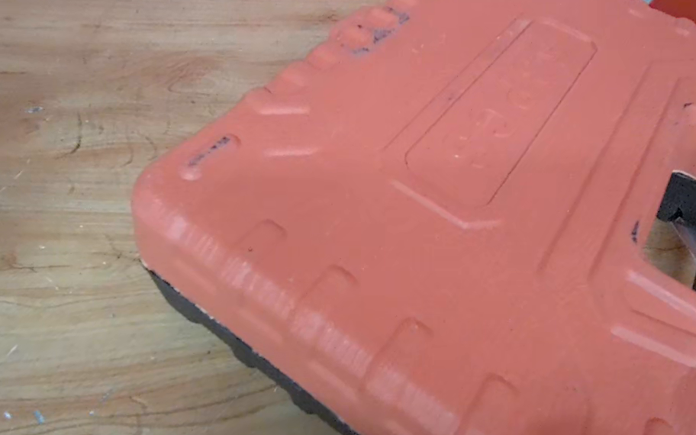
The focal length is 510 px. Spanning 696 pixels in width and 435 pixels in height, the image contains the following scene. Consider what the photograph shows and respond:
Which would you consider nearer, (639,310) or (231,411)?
(639,310)

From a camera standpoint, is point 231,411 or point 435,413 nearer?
point 435,413

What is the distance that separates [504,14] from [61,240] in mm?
227

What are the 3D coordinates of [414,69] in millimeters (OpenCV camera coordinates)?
(30, -59, 222)

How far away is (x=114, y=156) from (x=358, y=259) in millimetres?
153

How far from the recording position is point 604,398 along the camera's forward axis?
0.431ft

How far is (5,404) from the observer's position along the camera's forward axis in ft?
0.587

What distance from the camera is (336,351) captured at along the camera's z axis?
0.140m

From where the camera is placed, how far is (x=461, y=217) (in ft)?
0.560

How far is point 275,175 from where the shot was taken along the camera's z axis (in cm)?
17.7

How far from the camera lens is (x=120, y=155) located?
255 mm

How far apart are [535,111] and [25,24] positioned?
290 millimetres

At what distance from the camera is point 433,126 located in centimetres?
20.0

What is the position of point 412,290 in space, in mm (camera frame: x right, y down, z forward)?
(20, 20, 152)

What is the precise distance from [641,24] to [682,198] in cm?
9.0

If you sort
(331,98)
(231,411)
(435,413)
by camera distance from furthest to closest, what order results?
(331,98) → (231,411) → (435,413)

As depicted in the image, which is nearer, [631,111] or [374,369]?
[374,369]

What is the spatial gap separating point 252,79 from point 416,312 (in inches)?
7.79

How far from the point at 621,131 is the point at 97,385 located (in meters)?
0.218

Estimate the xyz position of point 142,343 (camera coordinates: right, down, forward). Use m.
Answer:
(-0.074, 0.043, 0.195)

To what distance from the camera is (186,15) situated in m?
0.337

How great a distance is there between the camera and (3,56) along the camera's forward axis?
0.296 metres

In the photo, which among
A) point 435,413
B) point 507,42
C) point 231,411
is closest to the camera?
point 435,413
